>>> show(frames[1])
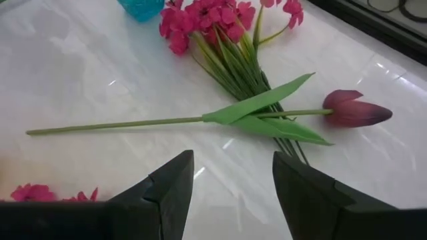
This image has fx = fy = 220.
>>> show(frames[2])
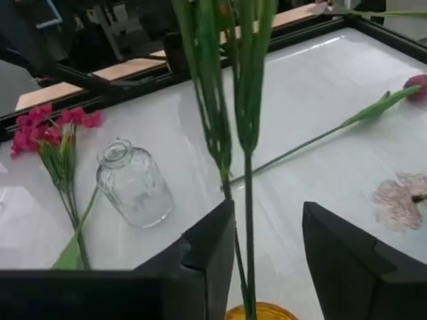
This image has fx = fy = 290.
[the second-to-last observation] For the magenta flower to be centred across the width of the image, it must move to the left.
